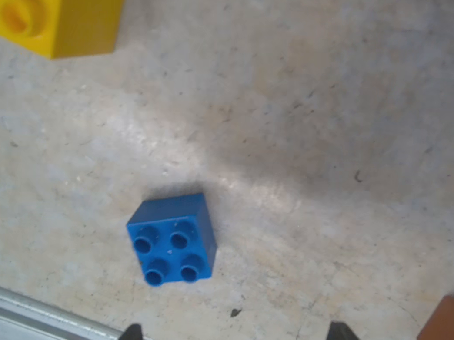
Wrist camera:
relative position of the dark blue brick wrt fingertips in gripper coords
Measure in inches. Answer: 1.2 inches to the left; 0.4 inches up; 1.4 inches forward.
